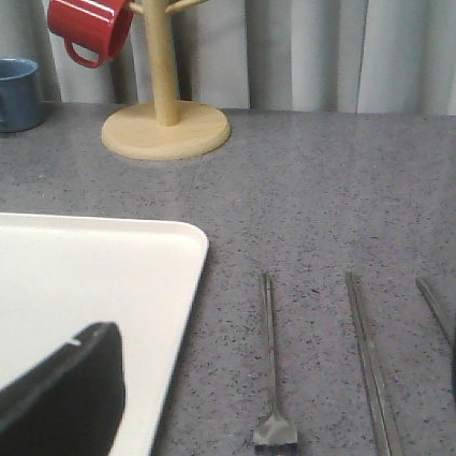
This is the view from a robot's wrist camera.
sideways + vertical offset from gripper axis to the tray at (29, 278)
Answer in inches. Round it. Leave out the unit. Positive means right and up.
(-8, -5)
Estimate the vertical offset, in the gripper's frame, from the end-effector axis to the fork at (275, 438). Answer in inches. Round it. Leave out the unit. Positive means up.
-6
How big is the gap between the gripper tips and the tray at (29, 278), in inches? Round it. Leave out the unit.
14
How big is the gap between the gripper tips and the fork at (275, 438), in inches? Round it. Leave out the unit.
8
